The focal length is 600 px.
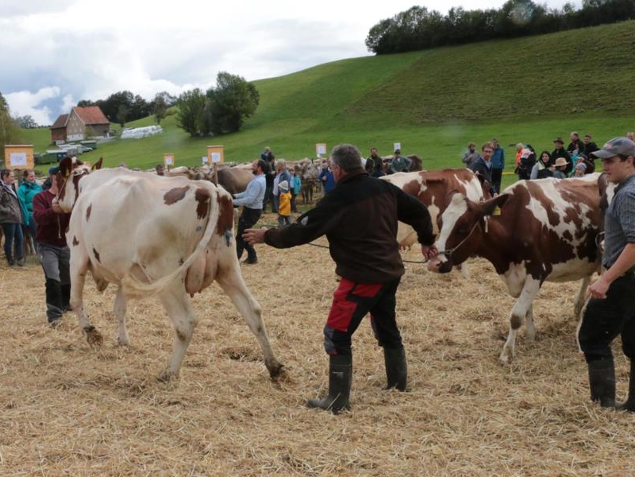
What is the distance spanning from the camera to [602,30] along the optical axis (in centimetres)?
6361

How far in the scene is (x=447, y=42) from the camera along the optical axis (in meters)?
76.6

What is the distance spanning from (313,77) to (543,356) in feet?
250

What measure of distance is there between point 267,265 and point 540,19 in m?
71.0

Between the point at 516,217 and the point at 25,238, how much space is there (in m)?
11.5

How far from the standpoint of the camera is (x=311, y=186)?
76.6 feet

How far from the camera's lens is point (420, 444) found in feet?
13.6

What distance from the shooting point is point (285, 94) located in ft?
238

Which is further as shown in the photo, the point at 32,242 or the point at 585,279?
the point at 32,242

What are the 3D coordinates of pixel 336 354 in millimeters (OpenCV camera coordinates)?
(151, 909, 4770)

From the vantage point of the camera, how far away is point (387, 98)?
60197mm

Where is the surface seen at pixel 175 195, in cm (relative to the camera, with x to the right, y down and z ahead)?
(-128, -39, 535)

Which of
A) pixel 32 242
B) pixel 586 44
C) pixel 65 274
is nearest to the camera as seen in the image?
pixel 65 274

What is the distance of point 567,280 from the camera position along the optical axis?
6.36 m

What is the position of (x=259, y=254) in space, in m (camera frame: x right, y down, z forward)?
(-1.30, 0.34, 13.34)

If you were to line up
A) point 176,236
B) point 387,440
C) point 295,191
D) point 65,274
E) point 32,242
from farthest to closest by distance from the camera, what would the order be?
point 295,191 → point 32,242 → point 65,274 → point 176,236 → point 387,440

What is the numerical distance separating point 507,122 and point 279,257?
129 feet

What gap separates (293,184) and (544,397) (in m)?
15.7

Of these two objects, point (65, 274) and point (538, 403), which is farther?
point (65, 274)

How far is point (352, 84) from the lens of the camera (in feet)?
225

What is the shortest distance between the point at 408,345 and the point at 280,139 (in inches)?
1817

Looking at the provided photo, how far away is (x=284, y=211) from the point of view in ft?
47.6

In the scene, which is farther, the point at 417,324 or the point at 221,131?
the point at 221,131
